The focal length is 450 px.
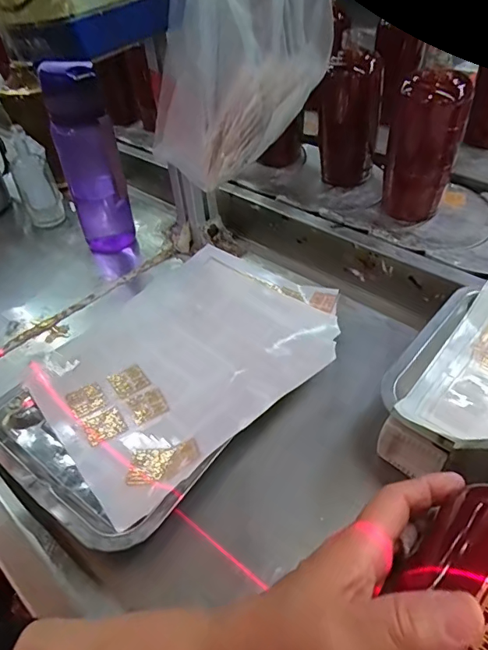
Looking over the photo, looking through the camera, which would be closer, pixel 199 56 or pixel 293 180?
pixel 199 56

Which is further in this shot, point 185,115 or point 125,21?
point 185,115

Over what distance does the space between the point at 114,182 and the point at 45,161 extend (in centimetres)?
14.8

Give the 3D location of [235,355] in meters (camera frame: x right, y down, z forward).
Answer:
(-0.008, 0.031, 0.456)

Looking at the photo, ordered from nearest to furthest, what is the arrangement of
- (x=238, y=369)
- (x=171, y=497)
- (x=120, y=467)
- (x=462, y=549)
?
(x=462, y=549) → (x=171, y=497) → (x=120, y=467) → (x=238, y=369)

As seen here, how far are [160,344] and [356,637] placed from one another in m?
0.346

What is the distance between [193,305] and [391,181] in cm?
30.0

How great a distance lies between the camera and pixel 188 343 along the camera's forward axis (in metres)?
0.478

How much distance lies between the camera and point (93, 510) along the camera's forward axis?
1.142 ft

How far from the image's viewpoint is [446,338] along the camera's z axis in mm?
400

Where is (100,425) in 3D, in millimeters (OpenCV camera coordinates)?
(-131, 92, 407)

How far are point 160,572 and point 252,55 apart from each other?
40.2 cm

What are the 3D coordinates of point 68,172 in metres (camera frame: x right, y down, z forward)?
(-0.219, -0.191, 0.560)

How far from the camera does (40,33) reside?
1.180ft

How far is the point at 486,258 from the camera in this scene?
1.710ft

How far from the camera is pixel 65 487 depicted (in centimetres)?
36.5

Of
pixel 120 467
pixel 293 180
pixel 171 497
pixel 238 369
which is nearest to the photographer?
pixel 171 497

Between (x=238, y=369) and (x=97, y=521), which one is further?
(x=238, y=369)

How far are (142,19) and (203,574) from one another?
17.10 inches

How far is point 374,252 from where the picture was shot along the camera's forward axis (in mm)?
524

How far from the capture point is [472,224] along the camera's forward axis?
0.576 metres

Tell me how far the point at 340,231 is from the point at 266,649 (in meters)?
0.462

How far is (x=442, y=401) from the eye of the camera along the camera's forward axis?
34.9 centimetres
